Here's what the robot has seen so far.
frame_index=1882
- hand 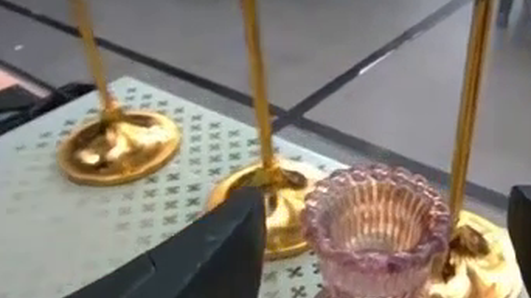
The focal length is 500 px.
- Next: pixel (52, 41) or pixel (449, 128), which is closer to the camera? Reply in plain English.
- Comparing pixel (52, 41) and pixel (449, 128), the smaller distance from the camera belongs to pixel (449, 128).
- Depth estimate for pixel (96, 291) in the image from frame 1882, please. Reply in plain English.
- The distance from the camera to pixel (96, 291) in the image from frame 1882 is 0.07 meters.
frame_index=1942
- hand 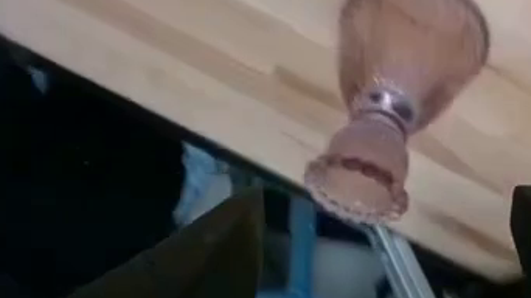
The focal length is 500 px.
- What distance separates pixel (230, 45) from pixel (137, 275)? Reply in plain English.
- The vector from pixel (230, 45) to pixel (137, 275) has a length of 0.23 meters.
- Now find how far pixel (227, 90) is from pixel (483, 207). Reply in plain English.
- The segment joining pixel (483, 207) and pixel (227, 90) has a length of 0.18 meters.
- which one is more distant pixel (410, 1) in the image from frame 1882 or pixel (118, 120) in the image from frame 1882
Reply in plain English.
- Between pixel (410, 1) in the image from frame 1882 and pixel (118, 120) in the image from frame 1882, the object deeper in the scene is pixel (410, 1) in the image from frame 1882.
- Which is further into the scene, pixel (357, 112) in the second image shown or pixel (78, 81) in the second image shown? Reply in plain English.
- Of pixel (357, 112) in the second image shown and pixel (78, 81) in the second image shown, the more distant from the viewpoint is pixel (78, 81) in the second image shown.
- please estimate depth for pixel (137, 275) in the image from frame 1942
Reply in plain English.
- The distance between the lens and pixel (137, 275) in the image from frame 1942 is 0.07 meters.
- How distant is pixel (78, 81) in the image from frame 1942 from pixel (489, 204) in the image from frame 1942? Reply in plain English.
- Measured point to point, pixel (489, 204) in the image from frame 1942 and pixel (78, 81) in the image from frame 1942 are 0.30 meters apart.
